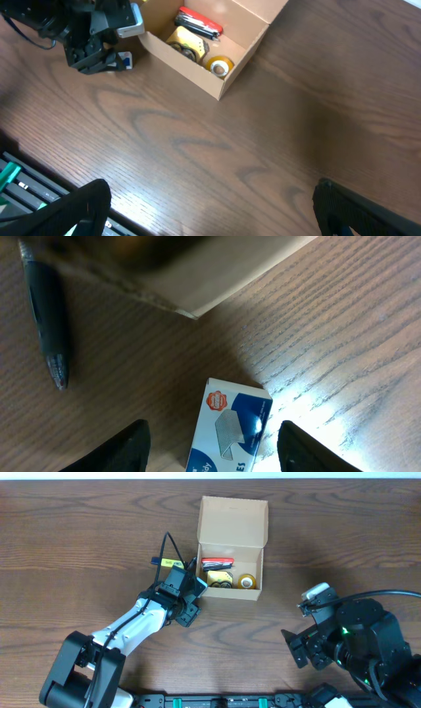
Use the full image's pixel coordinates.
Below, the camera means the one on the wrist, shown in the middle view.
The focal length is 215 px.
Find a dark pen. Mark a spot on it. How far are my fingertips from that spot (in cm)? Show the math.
Where the fingertips would meet: at (210, 429), depth ≈ 9.5 cm
Dark pen: at (45, 314), depth ≈ 9.3 cm
Forward = object depth - fingertip depth = 9.3 - 9.5 = -0.2 cm
Right of the fingertips ≈ -7.3 cm
Down from the fingertips ≈ -5.1 cm
Straight-line distance = sqrt(forward^2 + right^2 + down^2) = sqrt((-0.2)^2 + (-7.3)^2 + (-5.1)^2) = 8.9 cm
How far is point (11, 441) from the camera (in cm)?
10.8
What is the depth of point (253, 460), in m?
0.10
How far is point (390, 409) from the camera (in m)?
0.11
